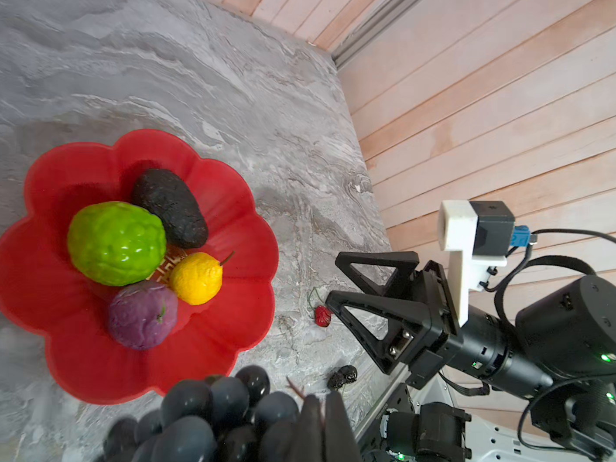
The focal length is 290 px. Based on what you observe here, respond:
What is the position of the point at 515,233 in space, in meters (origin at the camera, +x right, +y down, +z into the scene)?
(0.152, 0.002, 0.208)

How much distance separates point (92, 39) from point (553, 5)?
0.739 meters

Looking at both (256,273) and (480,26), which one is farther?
(480,26)

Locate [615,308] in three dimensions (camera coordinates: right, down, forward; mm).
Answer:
(224, 53, 200)

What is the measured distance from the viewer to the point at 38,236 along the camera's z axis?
9.55 inches

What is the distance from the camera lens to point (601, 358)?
0.624 ft

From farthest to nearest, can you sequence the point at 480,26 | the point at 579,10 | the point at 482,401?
1. the point at 482,401
2. the point at 480,26
3. the point at 579,10

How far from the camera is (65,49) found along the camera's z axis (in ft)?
1.079

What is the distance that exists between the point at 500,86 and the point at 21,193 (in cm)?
77.3

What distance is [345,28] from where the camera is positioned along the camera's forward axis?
717mm

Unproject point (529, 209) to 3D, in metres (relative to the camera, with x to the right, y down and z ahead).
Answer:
(0.475, -0.041, 0.607)

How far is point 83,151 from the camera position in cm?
26.9

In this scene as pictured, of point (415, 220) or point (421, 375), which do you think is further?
point (415, 220)

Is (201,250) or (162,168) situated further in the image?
(201,250)

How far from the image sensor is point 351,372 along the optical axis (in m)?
0.470

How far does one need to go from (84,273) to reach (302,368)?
30.2 centimetres

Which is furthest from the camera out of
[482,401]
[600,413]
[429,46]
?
[482,401]

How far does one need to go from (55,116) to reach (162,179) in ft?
0.384

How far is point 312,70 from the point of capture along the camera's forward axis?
67.1 cm

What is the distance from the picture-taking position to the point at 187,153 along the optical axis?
343 millimetres

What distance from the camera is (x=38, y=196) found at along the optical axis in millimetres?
244

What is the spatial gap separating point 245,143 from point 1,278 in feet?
1.063
